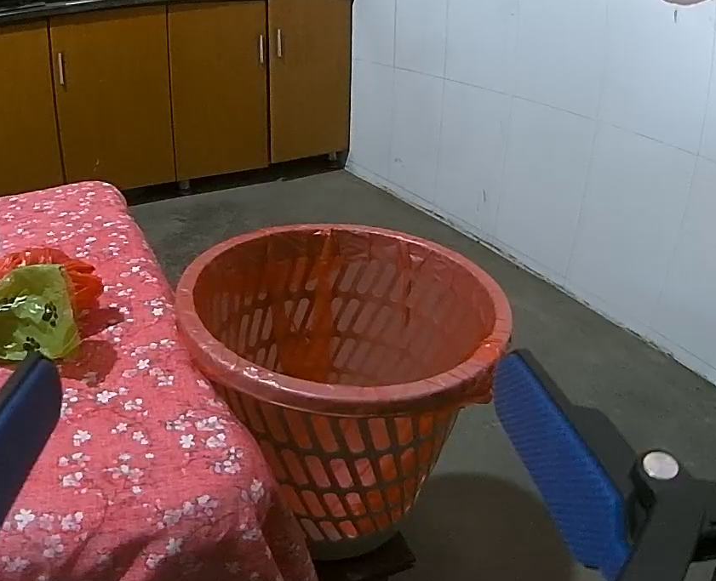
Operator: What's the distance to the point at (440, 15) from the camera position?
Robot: Roughly 148.9 cm.
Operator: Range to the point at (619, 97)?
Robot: Roughly 108.5 cm.
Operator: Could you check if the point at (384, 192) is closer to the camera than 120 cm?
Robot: No.
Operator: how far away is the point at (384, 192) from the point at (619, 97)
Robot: Roughly 106.9 cm.
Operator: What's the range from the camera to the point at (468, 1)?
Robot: Roughly 137.1 cm.
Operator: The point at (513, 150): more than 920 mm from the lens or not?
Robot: Yes.
